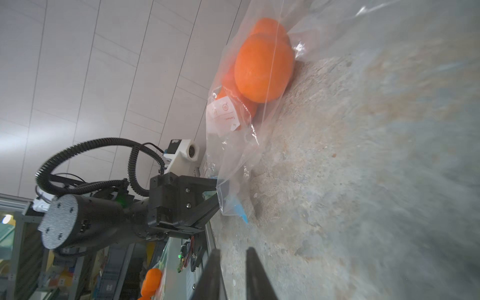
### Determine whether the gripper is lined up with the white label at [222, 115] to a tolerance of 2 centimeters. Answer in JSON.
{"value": false}

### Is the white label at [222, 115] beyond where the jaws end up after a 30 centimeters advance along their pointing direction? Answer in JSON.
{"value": false}

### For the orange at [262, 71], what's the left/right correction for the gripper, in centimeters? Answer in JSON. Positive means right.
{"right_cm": 3.3}

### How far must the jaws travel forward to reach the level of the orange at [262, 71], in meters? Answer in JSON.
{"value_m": 0.174}

